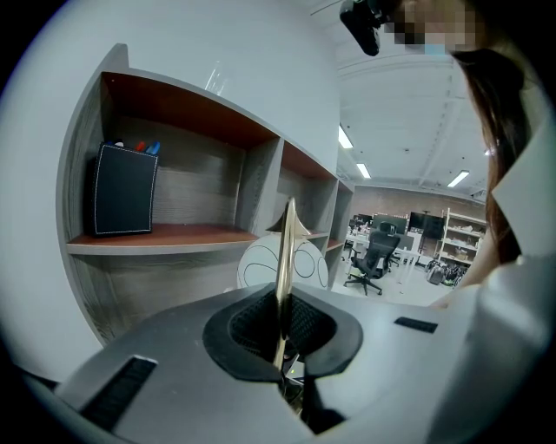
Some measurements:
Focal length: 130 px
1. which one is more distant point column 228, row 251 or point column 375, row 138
Point column 375, row 138
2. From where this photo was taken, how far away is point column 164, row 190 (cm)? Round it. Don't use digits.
Twenty-one centimetres
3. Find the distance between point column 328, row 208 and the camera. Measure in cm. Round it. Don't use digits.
Forty-seven centimetres
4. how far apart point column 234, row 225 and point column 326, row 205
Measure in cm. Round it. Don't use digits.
Thirty-three centimetres
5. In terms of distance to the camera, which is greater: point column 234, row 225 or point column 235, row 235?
Point column 234, row 225
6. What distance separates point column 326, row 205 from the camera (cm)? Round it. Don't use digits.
Forty-eight centimetres
